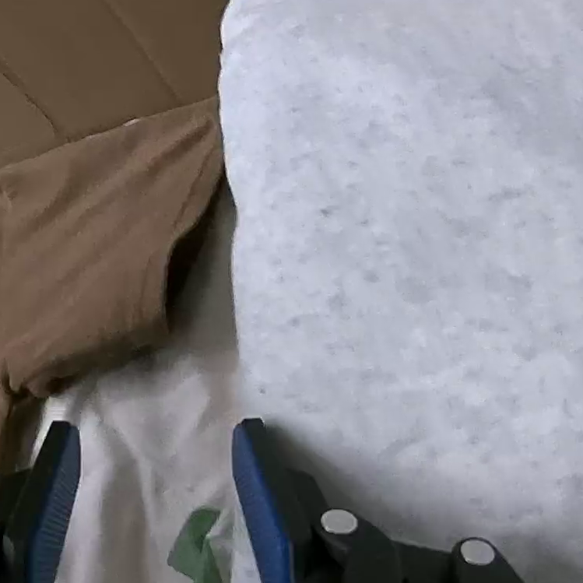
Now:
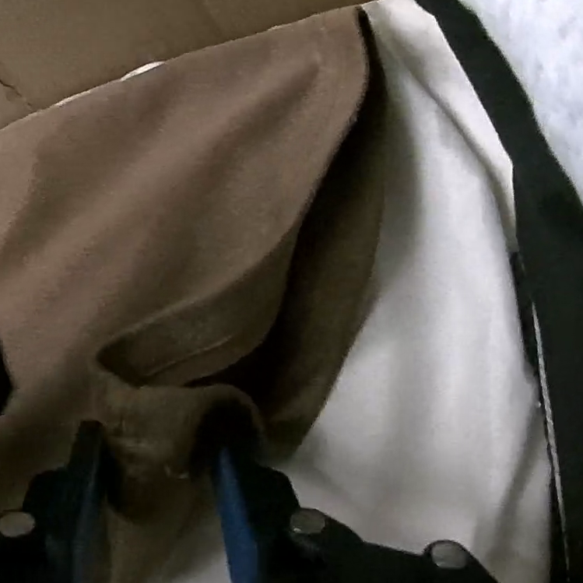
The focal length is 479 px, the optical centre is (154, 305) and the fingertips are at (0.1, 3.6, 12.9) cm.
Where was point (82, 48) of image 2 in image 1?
[102, 106]
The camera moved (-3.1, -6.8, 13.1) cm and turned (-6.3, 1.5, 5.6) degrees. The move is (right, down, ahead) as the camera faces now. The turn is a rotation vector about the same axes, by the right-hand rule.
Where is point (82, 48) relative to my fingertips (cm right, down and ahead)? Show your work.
Same point in image 1: (102, 106)
Lens distortion: too large to triangulate
Depth by eye: about 21.3 cm
Right of the camera: about -3.6 cm
Down from the camera: about -12.9 cm
From the fingertips = (right, down, depth) - fingertips = (-3.6, -12.9, 21.3) - (0.1, 3.6, 12.9) = (-3.7, -16.5, 8.4) cm
Between the fingers? no
